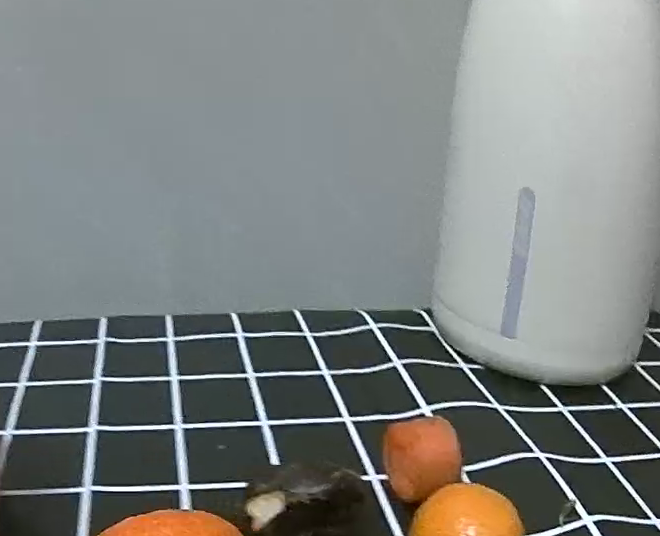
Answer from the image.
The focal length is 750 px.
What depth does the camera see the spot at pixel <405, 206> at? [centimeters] 47.8 centimeters.
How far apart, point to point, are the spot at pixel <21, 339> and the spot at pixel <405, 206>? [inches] 9.8 inches.
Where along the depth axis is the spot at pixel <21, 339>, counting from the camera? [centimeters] 38.9 centimeters.
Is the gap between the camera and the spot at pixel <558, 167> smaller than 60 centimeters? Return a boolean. True
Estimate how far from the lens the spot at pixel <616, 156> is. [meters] 0.348 meters.
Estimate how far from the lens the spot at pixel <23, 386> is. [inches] 13.4 inches.
